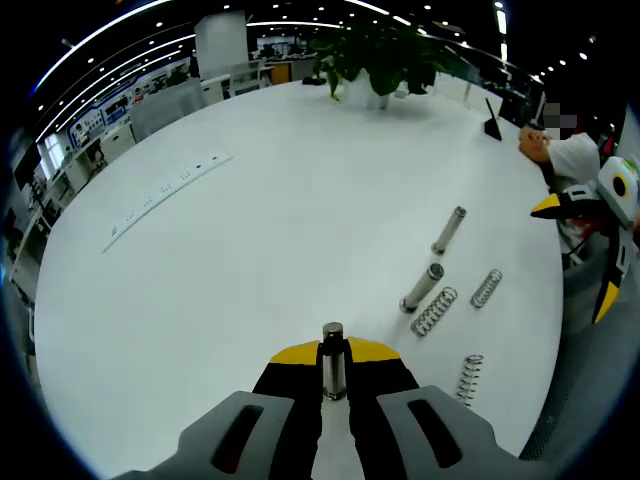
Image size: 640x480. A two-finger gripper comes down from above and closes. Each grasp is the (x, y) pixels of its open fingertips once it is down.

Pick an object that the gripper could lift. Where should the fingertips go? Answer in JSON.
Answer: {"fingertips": [[471, 264], [506, 303]]}

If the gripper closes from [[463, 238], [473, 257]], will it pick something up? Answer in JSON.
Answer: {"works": false, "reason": "finger_hits_object"}

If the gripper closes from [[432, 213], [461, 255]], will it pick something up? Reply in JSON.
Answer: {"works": true}

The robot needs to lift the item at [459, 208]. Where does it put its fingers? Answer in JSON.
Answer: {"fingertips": [[443, 220], [455, 245]]}

